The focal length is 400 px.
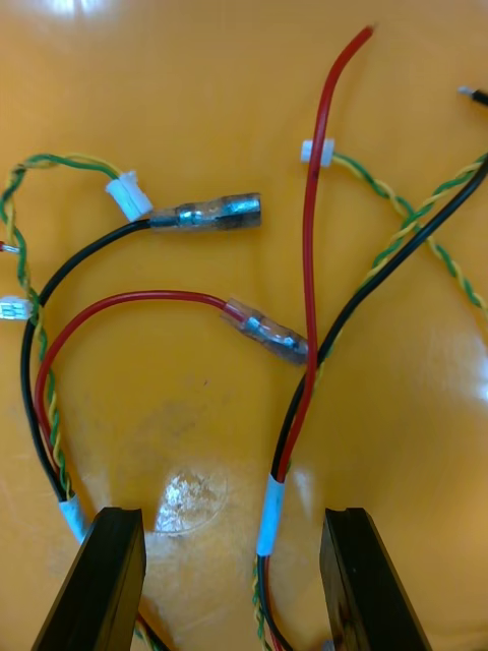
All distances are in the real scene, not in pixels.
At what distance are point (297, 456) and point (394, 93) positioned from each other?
8.2 cm

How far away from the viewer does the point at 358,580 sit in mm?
79

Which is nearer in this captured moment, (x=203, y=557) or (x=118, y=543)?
(x=118, y=543)

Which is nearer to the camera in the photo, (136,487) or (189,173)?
(189,173)

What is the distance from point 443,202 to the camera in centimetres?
8.2

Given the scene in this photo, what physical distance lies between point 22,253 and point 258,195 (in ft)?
0.149

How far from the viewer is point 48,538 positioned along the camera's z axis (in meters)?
0.107

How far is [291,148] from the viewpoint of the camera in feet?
0.259

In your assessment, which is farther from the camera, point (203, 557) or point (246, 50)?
point (203, 557)

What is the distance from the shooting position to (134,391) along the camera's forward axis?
0.094 m

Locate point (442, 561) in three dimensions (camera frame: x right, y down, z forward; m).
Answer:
(0.058, 0.066, 0.110)

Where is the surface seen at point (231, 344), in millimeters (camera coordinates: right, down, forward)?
(-1, 4, 91)

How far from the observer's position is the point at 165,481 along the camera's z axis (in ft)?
0.334

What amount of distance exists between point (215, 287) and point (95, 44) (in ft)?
0.167

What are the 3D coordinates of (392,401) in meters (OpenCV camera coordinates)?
(0.038, 0.018, 0.095)

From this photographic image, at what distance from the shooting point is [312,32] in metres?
0.073

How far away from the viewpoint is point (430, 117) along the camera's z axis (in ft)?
0.255

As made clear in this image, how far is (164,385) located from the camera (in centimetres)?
9.4

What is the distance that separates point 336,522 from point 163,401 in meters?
0.050

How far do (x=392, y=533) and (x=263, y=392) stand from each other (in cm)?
5.5

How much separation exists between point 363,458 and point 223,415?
3.7cm
